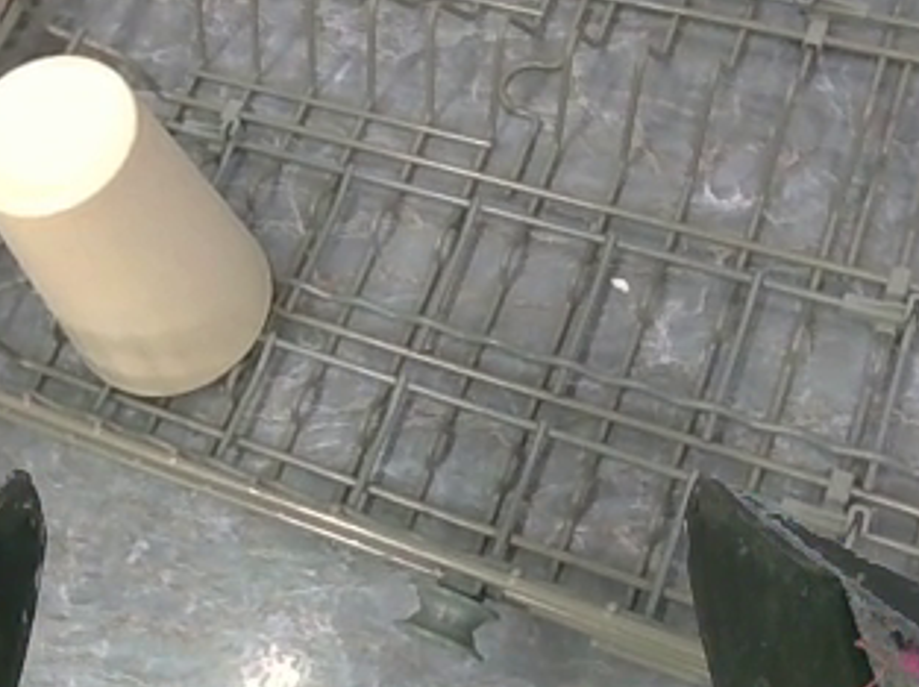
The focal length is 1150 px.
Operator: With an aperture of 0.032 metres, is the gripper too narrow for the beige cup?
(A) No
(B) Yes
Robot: (B) Yes
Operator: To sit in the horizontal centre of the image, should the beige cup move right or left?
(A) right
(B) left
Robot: (A) right
